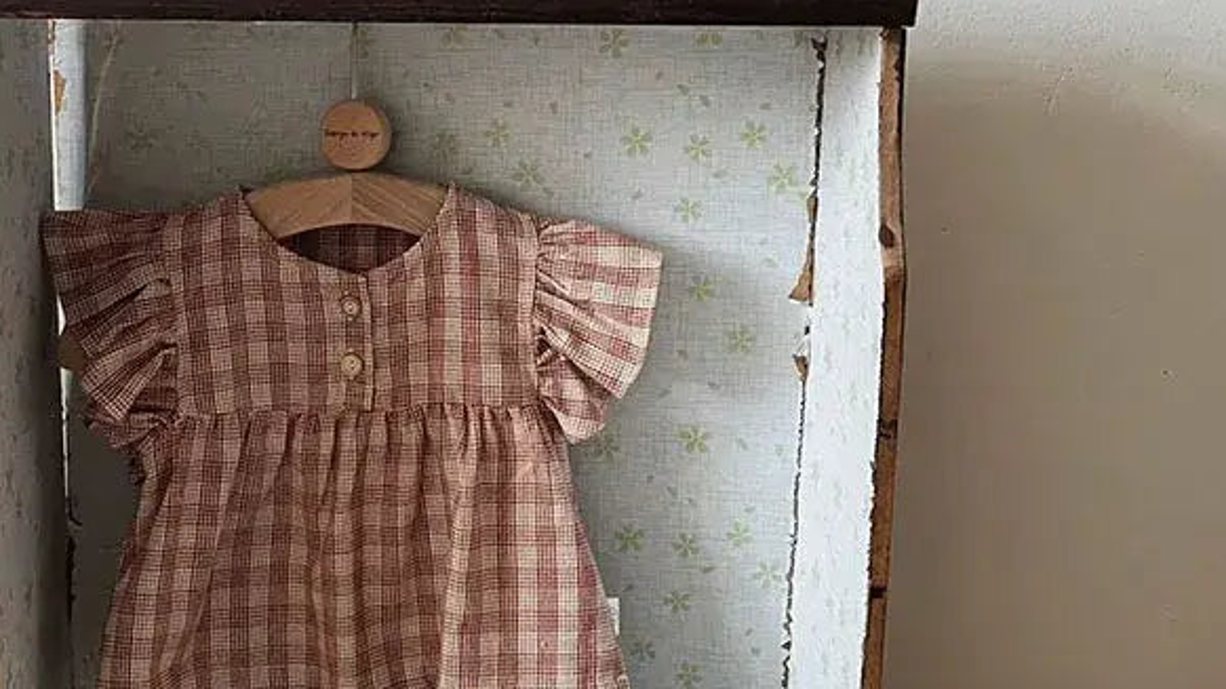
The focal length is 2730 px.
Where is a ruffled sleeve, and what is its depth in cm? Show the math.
Position in the image: (116, 315)
Edge pixels: (97, 209), (140, 441)
Span in the image = sqrt((140 - 97)^2 + (441 - 209)^2) = 236 px
Physical span ≈ 12.5 cm
Distance = focal length * physical span / span in the image = 2730 * 12.5 / 236 = 144.6 cm
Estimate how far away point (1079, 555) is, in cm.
159.2
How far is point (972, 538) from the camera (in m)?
1.585
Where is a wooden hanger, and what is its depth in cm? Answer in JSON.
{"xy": [354, 173], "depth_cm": 146.9}
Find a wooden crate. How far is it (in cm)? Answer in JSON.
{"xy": [662, 485], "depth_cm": 152.4}
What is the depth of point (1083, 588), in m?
1.597
